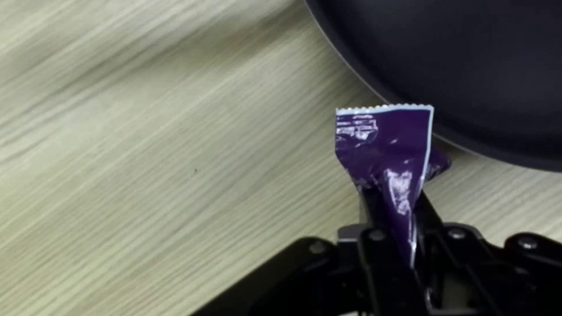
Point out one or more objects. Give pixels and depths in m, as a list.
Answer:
- purple packet (385, 139): 0.154 m

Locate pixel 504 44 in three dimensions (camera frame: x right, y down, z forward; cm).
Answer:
(12.6, -6.4, 23.1)

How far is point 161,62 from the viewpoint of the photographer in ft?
0.822

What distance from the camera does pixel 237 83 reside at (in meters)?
0.246

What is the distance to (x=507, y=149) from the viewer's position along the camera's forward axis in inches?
7.02

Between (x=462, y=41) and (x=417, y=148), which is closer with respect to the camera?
(x=417, y=148)

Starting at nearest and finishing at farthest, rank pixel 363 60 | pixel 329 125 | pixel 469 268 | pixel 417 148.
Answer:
pixel 469 268 < pixel 417 148 < pixel 363 60 < pixel 329 125

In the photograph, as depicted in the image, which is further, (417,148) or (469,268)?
(417,148)

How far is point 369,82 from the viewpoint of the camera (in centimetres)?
17.9

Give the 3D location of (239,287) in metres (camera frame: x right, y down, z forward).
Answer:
(-0.010, 0.032, 0.105)

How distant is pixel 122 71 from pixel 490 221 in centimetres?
22.7

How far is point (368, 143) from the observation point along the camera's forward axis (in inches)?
6.16

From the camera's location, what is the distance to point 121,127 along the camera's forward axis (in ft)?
0.826

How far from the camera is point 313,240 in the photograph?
0.125 metres

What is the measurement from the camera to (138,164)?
9.86 inches

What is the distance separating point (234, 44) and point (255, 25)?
16 millimetres

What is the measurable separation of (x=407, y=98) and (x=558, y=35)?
0.309ft

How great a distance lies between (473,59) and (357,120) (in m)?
0.117
